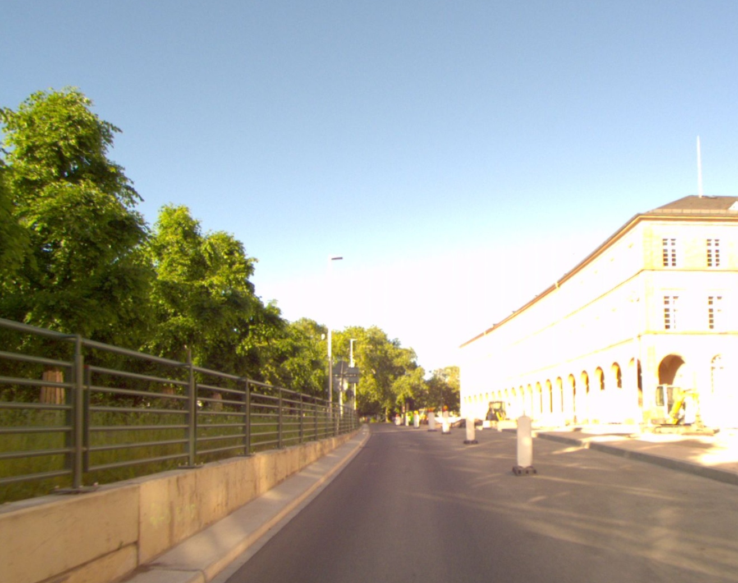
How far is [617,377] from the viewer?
3656cm

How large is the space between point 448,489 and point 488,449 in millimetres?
7485

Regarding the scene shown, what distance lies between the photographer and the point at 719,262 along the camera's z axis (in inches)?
1268

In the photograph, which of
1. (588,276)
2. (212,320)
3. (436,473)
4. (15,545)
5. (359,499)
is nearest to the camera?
(15,545)

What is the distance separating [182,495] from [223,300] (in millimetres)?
16778

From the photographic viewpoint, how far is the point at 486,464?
12.0 m

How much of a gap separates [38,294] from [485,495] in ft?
45.0

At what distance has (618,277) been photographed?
36.2 meters

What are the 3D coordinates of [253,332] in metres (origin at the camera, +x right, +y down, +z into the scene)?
(-6.14, 2.39, 28.90)

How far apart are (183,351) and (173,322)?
1.89 meters

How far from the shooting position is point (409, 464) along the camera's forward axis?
13103 millimetres

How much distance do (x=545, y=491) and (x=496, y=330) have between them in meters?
65.2

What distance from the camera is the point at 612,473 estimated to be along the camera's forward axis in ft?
31.5

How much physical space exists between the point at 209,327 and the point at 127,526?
58.0 feet

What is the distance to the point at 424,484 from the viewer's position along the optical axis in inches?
375

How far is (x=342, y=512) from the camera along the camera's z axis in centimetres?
748

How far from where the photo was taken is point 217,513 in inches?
240

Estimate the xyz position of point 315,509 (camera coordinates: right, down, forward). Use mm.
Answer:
(-854, 3466, 7793)

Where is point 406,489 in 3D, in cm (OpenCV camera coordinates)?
(72, 374, 919)

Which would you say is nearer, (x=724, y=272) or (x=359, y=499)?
(x=359, y=499)

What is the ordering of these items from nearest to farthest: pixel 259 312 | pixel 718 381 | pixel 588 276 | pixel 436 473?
pixel 436 473 < pixel 259 312 < pixel 718 381 < pixel 588 276

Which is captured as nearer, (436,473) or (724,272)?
(436,473)
